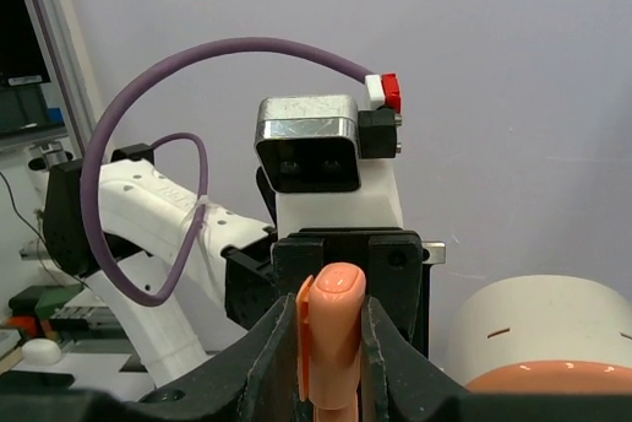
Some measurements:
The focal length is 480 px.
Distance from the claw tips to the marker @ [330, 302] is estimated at 0.8 in.
